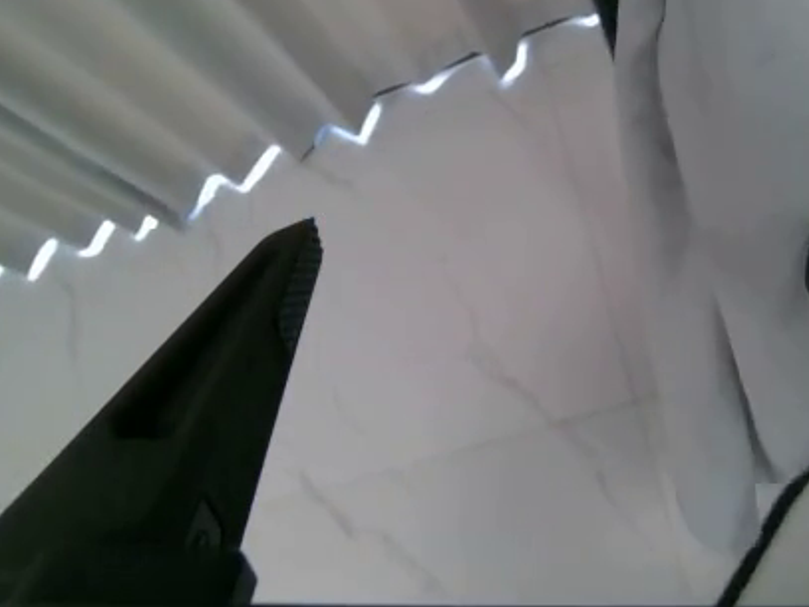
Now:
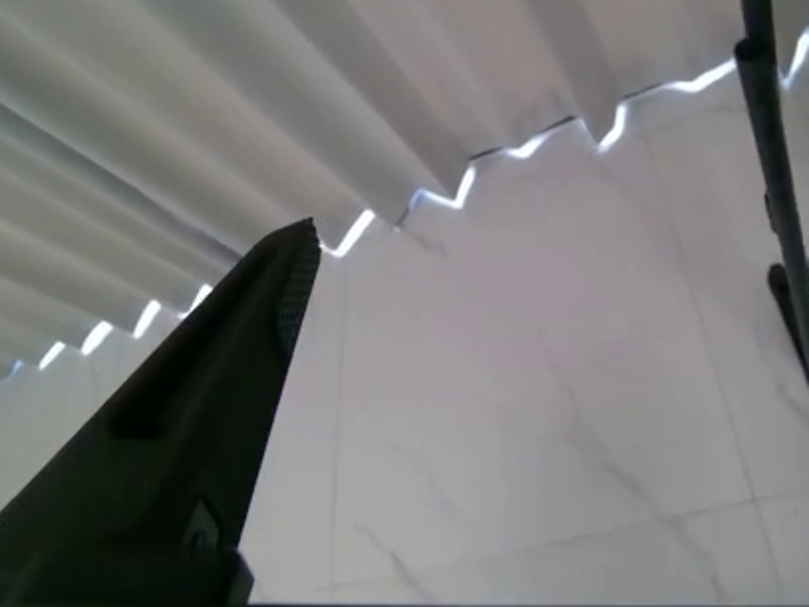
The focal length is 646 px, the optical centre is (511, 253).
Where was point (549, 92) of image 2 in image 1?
[452, 29]
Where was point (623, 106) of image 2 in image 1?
[524, 42]
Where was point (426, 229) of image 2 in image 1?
[332, 165]
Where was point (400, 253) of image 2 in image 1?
[306, 189]
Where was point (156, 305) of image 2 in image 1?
[53, 243]
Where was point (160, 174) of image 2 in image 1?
[46, 103]
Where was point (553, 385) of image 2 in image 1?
[455, 309]
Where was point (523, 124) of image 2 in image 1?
[427, 60]
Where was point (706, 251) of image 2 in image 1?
[599, 181]
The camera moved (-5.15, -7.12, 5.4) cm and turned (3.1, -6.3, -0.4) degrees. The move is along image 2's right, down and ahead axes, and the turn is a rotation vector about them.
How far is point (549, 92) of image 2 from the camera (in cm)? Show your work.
In image 1: (452, 29)
Lens distortion: small
With the camera's turn undone = (452, 29) rotated by (-3.1, 6.3, 0.4) degrees = (525, 68)
Shift in x = 525 - 549 = -24 px
Pixels from centre = 525 - 511 = 14 px
Depth = (focal length * move right - pixels from centre * move ahead) / shift = (646 * (-5.15) - 14 * 5.4) / (-24) = (-3326.9 - 75.6) / (-24) = -3402.5 / (-24) = 141.8 cm
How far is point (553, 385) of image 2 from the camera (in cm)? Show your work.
In image 1: (455, 309)
Lens distortion: small
With the camera's turn undone = (455, 309) rotated by (-3.1, 6.3, 0.4) degrees = (526, 344)
Shift in y = 344 - 385 = -41 px
Pixels from centre = 344 - 253 = 91 px
Depth = (focal length * move down - pixels from centre * move ahead) / shift = (646 * (-7.12) - 91 * 5.4) / (-41) = (-4599.52 - 491.4) / (-41) = -5090.92 / (-41) = 124.2 cm
